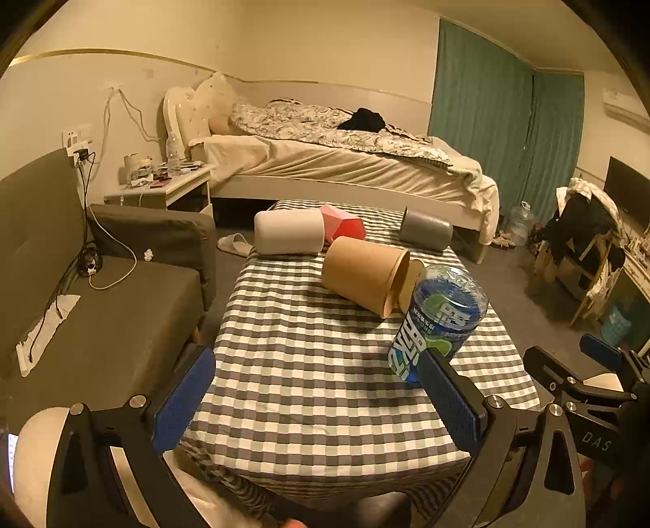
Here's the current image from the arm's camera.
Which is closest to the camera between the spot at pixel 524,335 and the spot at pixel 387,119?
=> The spot at pixel 524,335
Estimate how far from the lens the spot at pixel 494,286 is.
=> Approximately 52.1 in
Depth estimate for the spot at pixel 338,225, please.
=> Approximately 15.3 in
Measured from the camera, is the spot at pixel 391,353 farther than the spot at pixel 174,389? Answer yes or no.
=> Yes
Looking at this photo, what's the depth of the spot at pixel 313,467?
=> Approximately 6.1 in
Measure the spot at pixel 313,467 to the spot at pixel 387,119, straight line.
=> Approximately 115.5 in
